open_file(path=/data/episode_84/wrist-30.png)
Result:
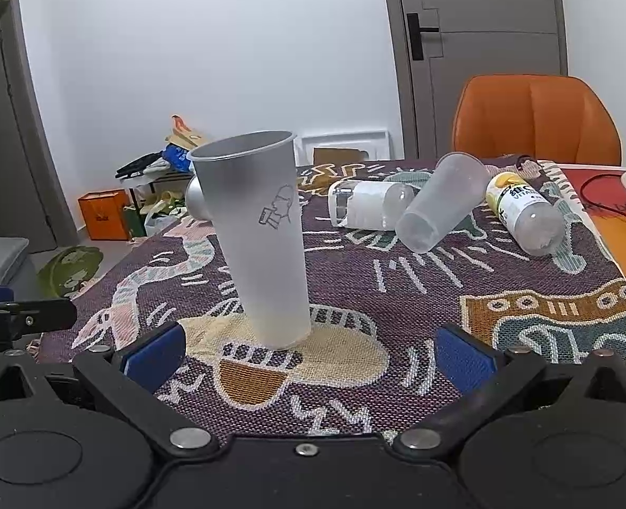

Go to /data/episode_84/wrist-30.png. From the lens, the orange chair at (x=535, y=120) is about 2.8 feet away.
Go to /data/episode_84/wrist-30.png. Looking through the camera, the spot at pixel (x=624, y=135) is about 3.3 feet away.
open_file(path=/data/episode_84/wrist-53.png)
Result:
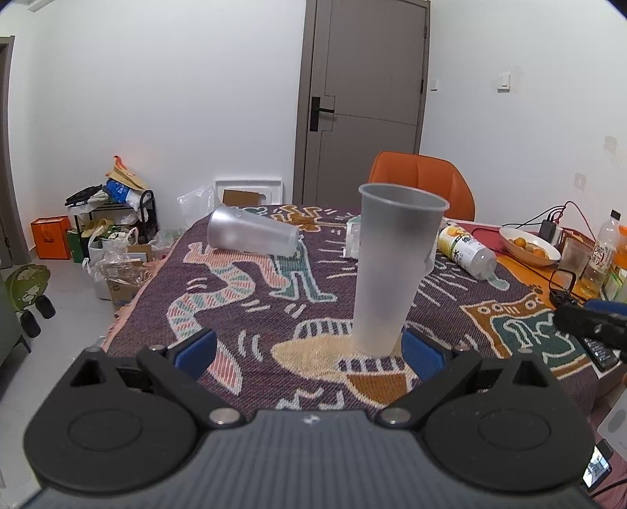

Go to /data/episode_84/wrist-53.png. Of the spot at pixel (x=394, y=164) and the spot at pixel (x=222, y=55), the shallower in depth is the spot at pixel (x=394, y=164).
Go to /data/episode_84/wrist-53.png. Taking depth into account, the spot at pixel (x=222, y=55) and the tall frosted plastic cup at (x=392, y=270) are 6.0 feet apart.
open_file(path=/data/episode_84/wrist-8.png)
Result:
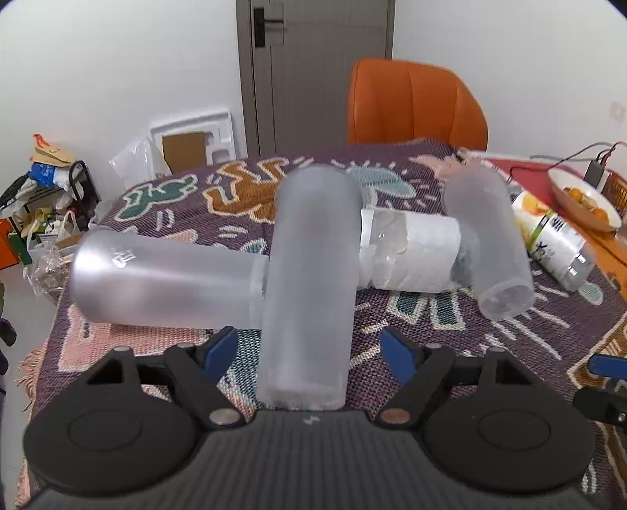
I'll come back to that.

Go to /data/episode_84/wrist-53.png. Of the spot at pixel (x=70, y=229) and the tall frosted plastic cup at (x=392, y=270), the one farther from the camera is the spot at pixel (x=70, y=229).
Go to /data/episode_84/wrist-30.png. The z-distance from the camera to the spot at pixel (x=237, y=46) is 5.9 feet.
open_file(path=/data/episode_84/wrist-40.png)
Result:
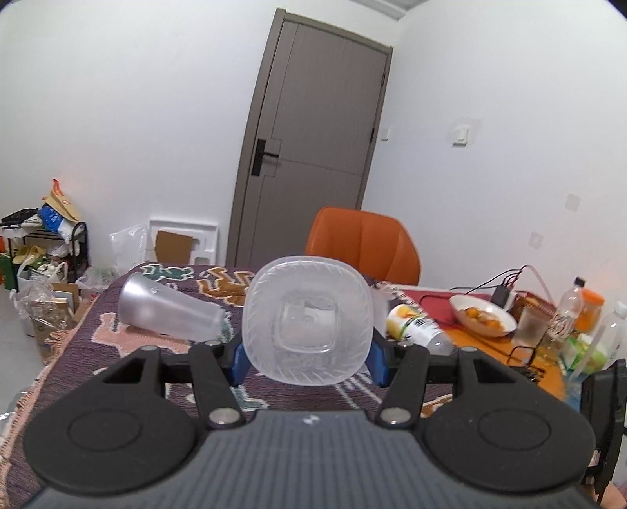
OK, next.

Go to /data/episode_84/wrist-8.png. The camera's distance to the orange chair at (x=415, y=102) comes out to 2.2 feet.
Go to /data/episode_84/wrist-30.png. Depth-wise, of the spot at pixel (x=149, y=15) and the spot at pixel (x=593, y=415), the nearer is the spot at pixel (x=593, y=415).
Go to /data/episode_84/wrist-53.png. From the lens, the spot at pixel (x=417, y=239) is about 0.8 feet away.
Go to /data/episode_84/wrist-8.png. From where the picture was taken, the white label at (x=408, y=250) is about 0.7 feet away.
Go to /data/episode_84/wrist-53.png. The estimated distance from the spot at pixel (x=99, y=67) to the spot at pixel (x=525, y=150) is 8.2 feet.
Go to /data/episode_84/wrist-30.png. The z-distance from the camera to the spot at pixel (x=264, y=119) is 6.4 feet.
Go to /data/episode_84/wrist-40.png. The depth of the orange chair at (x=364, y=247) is 3.4 feet.
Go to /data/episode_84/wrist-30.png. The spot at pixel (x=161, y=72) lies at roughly 6.4 feet from the camera.
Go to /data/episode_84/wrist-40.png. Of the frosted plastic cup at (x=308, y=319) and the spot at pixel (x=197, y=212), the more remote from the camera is the spot at pixel (x=197, y=212).
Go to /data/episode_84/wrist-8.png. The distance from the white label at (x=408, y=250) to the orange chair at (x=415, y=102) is 2.2 feet.
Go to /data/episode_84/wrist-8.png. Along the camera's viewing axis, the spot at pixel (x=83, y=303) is 0.6 feet out.
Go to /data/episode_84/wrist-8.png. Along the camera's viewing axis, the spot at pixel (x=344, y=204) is 0.7 feet out.
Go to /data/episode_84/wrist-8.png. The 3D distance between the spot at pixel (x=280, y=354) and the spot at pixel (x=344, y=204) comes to 0.4 feet.
